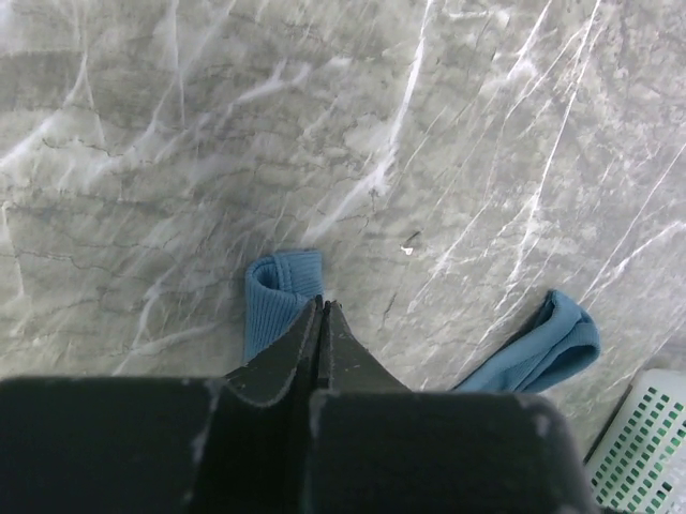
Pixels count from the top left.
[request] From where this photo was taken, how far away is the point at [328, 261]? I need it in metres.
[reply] 0.18
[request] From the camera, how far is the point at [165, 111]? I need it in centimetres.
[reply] 12
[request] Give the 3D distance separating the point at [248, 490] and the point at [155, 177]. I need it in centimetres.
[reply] 11
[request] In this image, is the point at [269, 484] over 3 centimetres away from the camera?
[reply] yes
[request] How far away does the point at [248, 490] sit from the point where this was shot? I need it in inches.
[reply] 2
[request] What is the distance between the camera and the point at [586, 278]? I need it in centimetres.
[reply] 31
